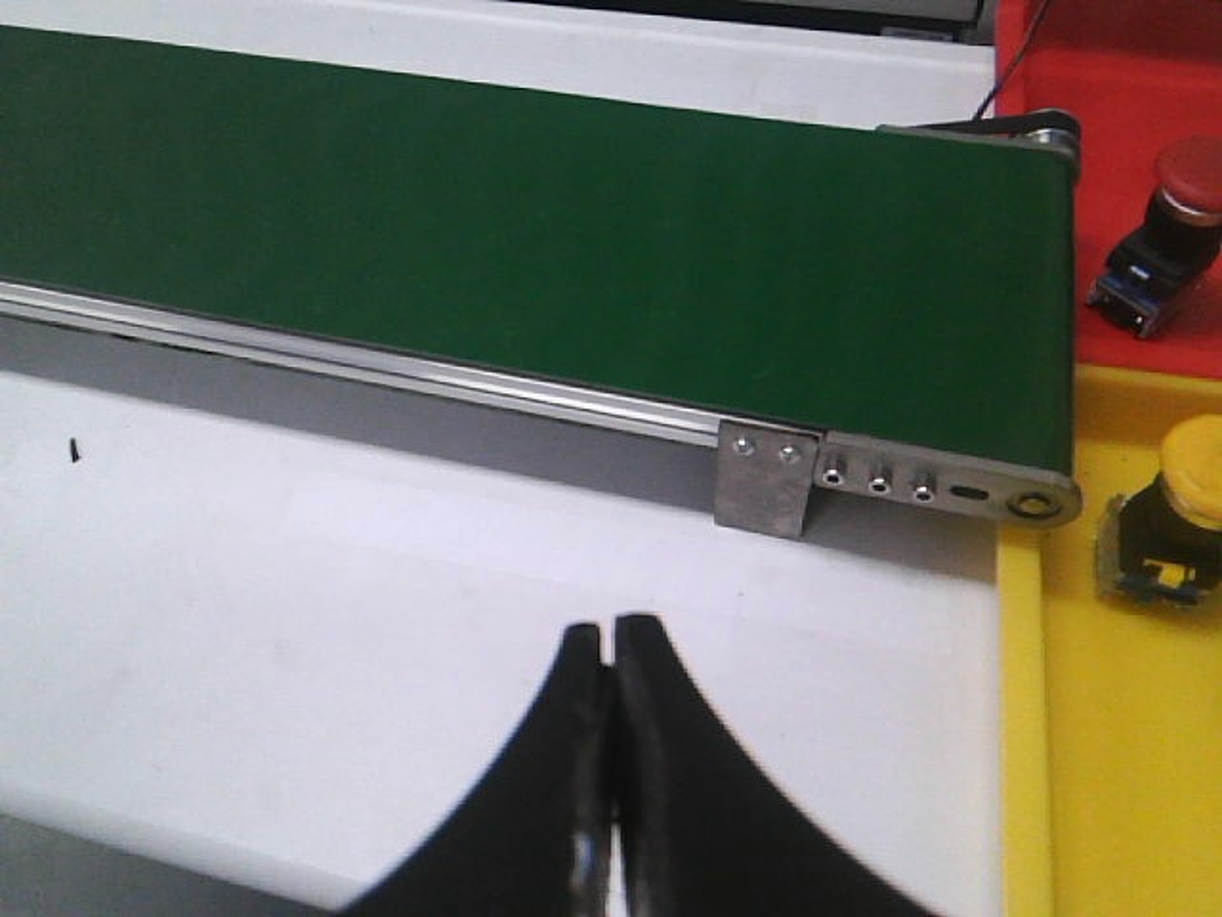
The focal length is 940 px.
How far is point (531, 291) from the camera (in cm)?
34.5
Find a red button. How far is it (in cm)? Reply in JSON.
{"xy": [1190, 163], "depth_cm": 34.7}
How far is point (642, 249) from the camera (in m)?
0.353
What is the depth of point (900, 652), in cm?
33.3
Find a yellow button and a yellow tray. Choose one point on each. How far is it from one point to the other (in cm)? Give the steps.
Yellow button: at (1194, 444), depth: about 28.4 cm
Yellow tray: at (1114, 682), depth: about 32.0 cm
Offset across the image: about 8.1 cm
Depth offset = 32.0 - 28.4 = 3.6 cm
Total distance = sqrt(offset across the image^2 + depth offset^2) = sqrt(8.1^2 + 3.6^2) = 8.9 cm
